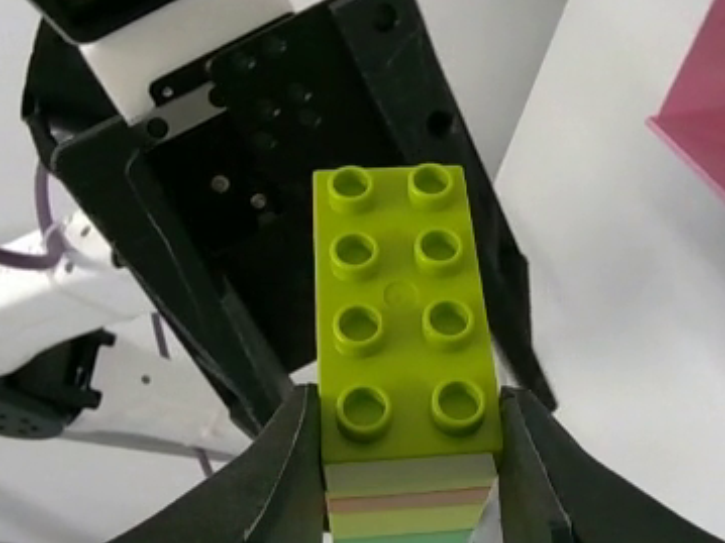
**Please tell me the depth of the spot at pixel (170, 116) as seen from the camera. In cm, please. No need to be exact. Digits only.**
24

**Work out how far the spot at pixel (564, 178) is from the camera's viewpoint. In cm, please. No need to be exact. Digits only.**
69

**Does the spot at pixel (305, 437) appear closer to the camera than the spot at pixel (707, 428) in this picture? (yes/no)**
yes

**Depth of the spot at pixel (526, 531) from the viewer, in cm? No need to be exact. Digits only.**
8

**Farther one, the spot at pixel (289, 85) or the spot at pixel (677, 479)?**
spot at pixel (677, 479)

